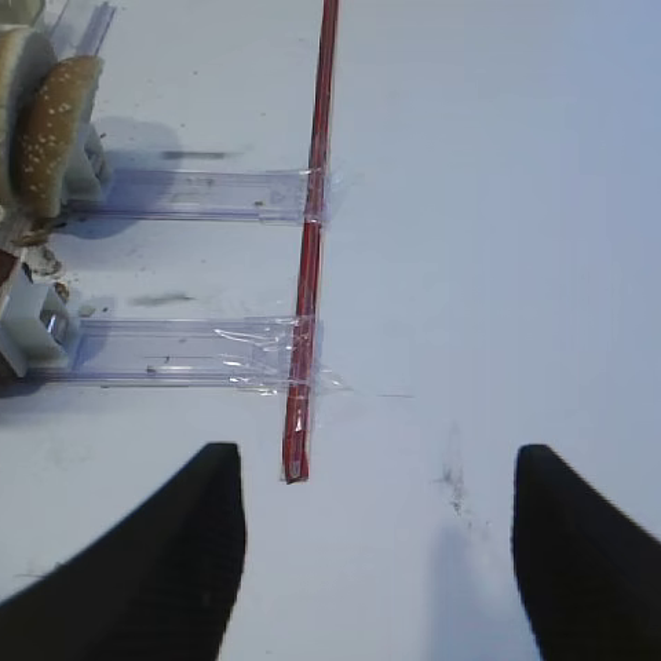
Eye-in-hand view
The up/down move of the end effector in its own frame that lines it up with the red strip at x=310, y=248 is 2.5 centimeters down.
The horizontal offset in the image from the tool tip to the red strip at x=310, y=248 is 3.5 centimeters left.
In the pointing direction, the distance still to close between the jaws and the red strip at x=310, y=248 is 24.0 centimeters.
